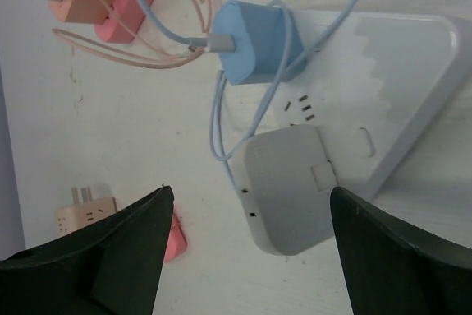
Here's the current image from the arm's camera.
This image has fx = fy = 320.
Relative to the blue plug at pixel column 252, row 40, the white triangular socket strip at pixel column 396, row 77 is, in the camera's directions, 6.9 cm right, 2.1 cm down and 1.1 cm back.
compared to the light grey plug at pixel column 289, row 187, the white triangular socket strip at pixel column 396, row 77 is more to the right in this shot.
